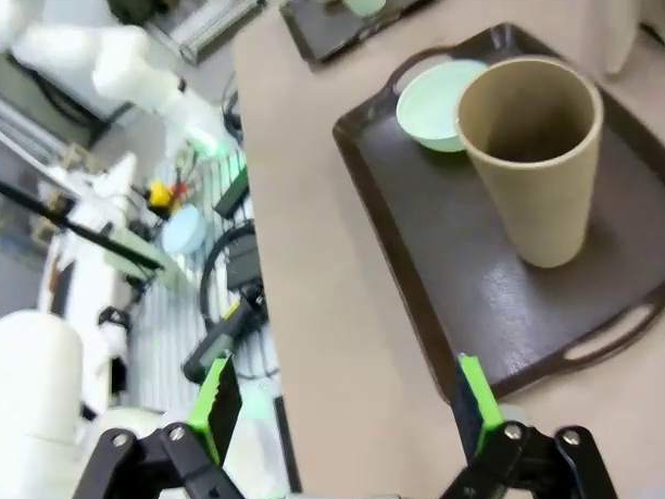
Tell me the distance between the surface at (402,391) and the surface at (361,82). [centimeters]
43.3
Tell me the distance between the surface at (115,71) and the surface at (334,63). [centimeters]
48.3
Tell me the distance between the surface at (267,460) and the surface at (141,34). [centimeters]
96.2
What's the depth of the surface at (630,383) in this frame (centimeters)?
22.6
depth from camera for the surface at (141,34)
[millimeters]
799
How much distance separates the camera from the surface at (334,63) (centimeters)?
61.1
